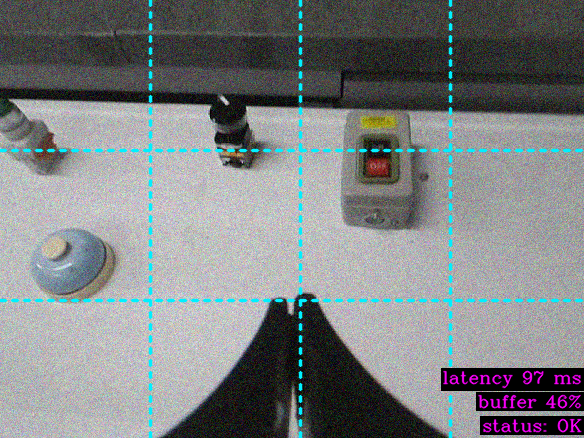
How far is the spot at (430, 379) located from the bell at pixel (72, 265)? Just about 29.0 centimetres.
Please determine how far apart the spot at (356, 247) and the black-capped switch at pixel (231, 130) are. About 15.5 centimetres.
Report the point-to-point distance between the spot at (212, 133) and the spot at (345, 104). The distance is about 15.1 centimetres.
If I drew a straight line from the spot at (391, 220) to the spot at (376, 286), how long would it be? Roughly 5.9 centimetres in a straight line.
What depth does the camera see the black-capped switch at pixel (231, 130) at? Looks like 41.1 centimetres.
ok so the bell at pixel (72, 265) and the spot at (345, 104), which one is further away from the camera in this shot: The spot at (345, 104) lies farther out.
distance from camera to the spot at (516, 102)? The depth is 46.5 centimetres.
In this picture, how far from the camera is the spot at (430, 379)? About 32.7 centimetres from the camera.
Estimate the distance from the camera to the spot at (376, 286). I'd estimate 37.1 centimetres.
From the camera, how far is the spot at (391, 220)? Roughly 38.8 centimetres.
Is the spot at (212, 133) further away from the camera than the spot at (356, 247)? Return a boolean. True
